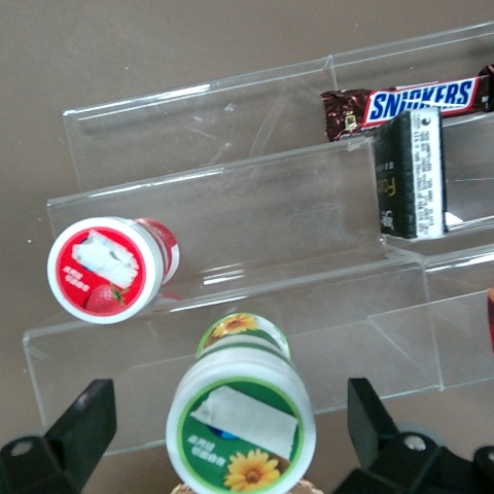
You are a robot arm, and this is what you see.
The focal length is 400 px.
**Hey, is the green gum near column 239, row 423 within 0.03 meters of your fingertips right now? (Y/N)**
Y

